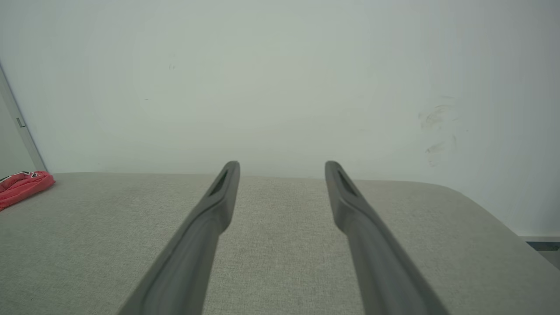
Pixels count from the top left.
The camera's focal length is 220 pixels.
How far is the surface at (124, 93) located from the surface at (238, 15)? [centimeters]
43.0 centimeters.
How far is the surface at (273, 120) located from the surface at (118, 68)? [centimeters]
49.5 centimeters.
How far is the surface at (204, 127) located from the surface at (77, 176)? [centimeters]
34.4 centimeters.
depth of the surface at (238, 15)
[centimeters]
54.1 centimeters.
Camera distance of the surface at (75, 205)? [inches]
15.2 inches.
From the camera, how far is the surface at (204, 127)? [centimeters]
66.4 centimeters.
